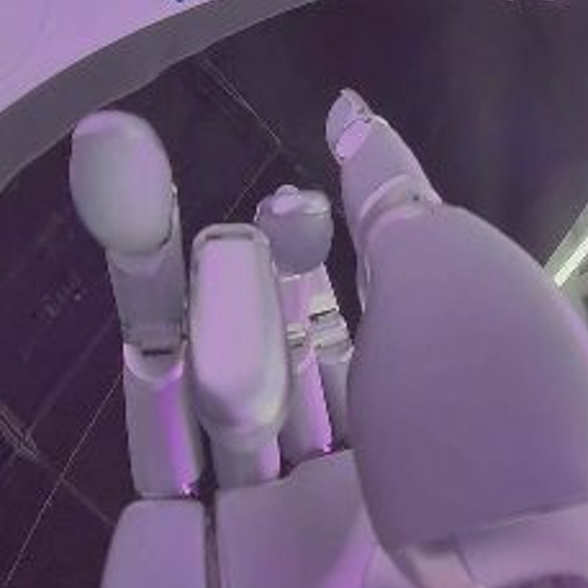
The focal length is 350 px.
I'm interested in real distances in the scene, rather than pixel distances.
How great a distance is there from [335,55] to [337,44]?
2.7 centimetres

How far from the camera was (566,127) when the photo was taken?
2.894 ft

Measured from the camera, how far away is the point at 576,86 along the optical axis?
0.82 metres

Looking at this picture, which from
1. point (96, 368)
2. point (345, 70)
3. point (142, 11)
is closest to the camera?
point (142, 11)

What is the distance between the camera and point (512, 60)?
848 millimetres

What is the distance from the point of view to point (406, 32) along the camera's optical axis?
0.89 m

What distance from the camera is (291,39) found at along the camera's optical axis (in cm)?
96.7

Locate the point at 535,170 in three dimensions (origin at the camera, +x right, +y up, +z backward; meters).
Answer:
(0.831, 0.339, -0.970)

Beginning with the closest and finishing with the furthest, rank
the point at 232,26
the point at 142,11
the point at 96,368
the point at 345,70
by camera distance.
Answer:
the point at 142,11 < the point at 232,26 < the point at 96,368 < the point at 345,70

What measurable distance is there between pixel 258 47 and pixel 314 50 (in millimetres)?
182

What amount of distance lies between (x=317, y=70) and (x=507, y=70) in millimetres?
625

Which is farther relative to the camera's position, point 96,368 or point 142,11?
point 96,368

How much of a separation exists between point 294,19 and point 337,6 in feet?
0.46

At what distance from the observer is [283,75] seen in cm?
101.5

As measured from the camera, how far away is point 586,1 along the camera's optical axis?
0.69 meters

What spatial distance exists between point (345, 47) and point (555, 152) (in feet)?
2.62

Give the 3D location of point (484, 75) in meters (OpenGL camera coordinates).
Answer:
(0.584, 0.561, -0.891)

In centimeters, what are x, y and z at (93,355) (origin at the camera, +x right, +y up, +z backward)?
(-43.9, -11.3, -71.3)

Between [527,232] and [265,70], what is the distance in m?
1.04

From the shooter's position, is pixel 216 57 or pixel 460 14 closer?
pixel 460 14

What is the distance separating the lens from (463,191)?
1.05 metres

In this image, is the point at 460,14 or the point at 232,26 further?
the point at 460,14

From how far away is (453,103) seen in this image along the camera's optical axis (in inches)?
37.38
